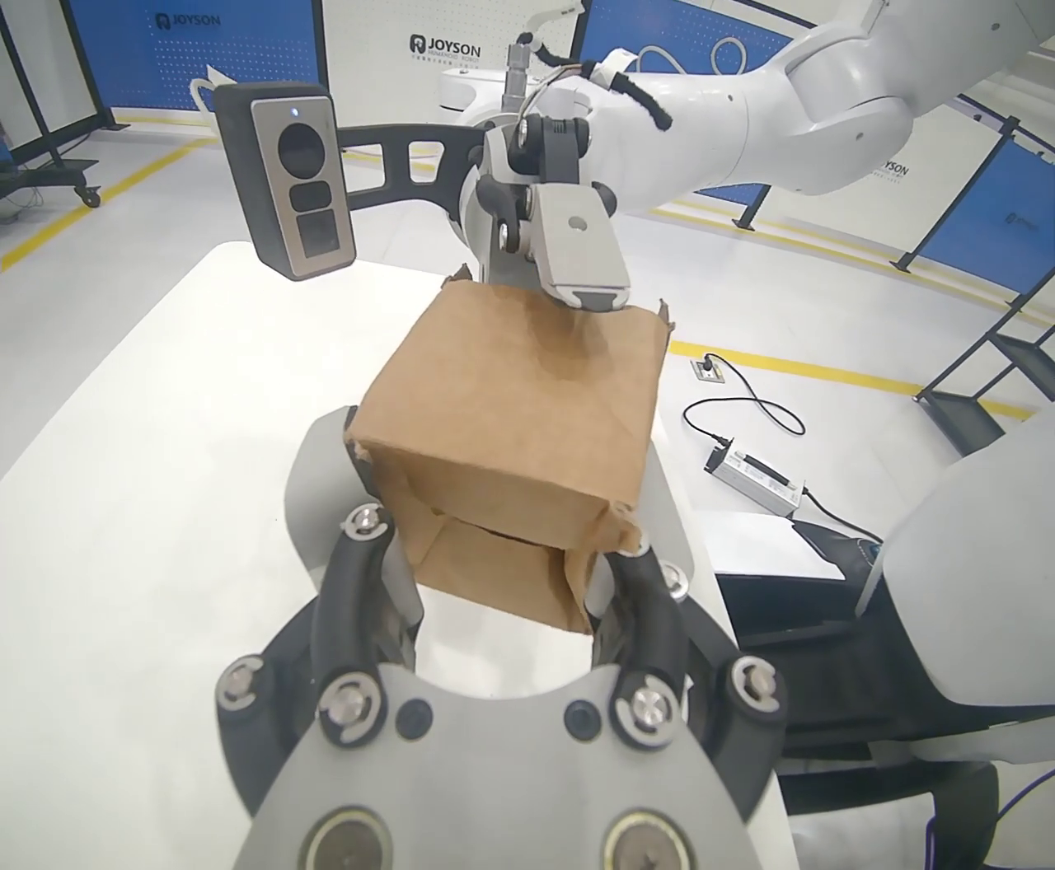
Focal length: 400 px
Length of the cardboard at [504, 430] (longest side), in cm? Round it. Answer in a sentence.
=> Physically, the cardboard at [504, 430] is about 11 centimeters in length.
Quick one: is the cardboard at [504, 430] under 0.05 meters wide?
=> no
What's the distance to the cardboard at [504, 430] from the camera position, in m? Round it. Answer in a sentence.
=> Measured from the camera, the cardboard at [504, 430] is 0.10 meters away.
